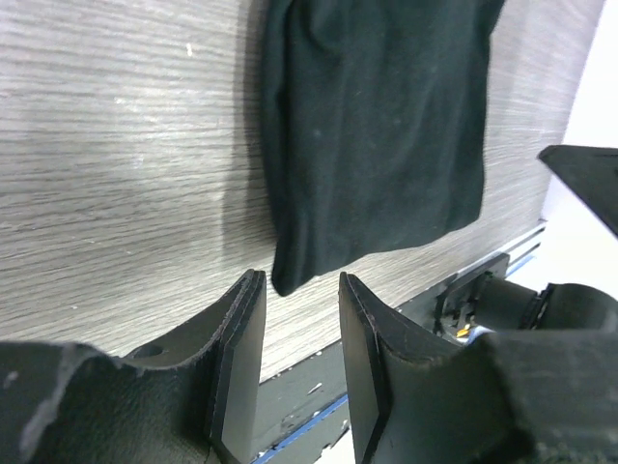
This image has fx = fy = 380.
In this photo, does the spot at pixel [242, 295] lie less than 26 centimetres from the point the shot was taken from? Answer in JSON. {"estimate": true}
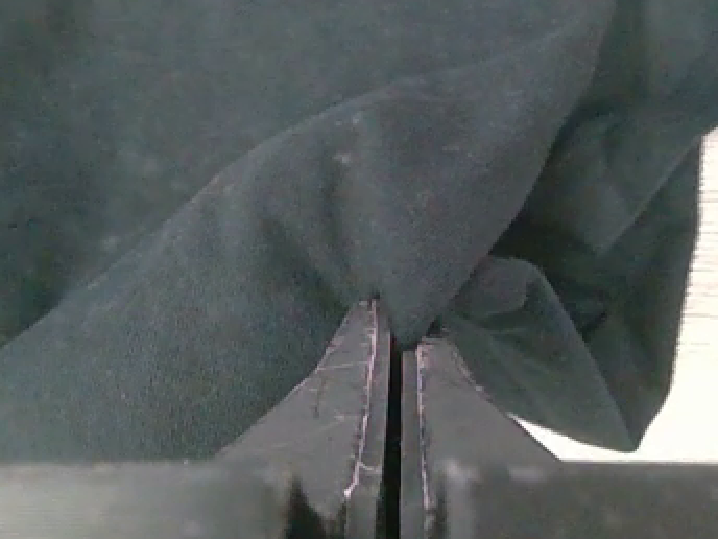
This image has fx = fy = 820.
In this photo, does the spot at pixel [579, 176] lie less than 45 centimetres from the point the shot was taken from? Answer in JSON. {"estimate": true}
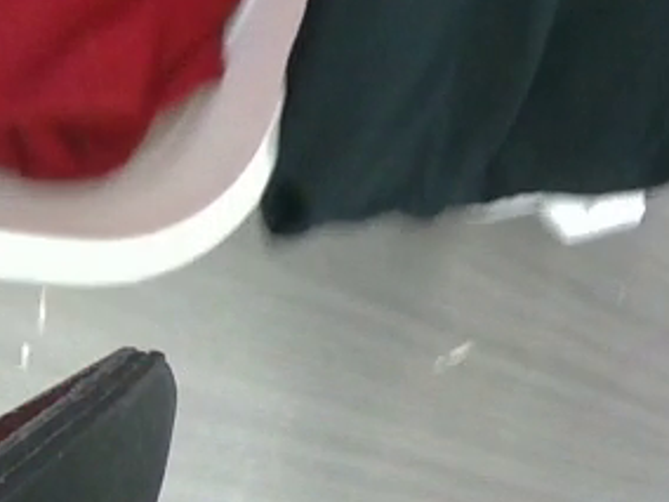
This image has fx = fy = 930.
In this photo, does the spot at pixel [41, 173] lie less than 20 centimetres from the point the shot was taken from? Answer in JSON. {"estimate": false}
